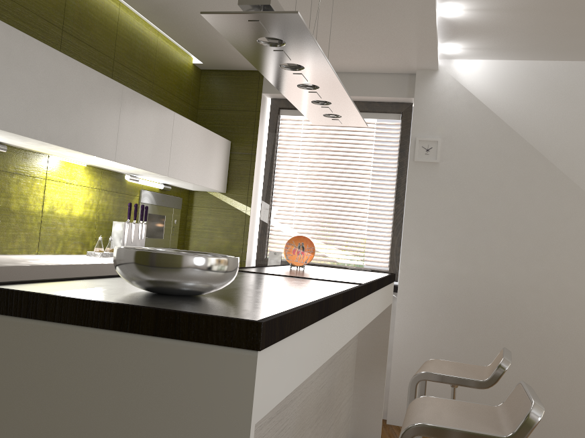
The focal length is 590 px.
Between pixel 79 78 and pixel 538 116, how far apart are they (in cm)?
312

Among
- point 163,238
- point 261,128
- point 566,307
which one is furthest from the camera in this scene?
point 261,128

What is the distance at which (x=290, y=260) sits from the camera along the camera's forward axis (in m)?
3.41

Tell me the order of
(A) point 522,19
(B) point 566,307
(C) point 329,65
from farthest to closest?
1. (B) point 566,307
2. (A) point 522,19
3. (C) point 329,65

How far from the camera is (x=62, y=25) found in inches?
129

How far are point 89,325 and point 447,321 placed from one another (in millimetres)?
3543

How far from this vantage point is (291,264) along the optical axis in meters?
3.40

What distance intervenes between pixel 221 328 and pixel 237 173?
387 centimetres

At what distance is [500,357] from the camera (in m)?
2.77

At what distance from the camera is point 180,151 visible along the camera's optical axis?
406cm

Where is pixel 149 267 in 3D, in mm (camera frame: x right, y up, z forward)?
(-325, -110, 1355)

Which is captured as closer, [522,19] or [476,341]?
[522,19]

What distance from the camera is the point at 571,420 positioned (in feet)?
13.4

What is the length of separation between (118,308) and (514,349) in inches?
144

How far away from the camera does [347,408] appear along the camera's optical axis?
3.77m

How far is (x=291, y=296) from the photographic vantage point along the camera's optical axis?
5.60 feet

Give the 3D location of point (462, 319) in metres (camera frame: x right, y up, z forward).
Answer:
(1.23, -0.73, 4.31)

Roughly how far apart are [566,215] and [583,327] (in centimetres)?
78

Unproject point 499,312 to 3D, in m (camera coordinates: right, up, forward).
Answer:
(1.48, -0.67, 4.25)

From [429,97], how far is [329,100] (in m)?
1.82

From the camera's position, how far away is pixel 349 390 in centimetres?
376

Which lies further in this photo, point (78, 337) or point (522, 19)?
point (522, 19)
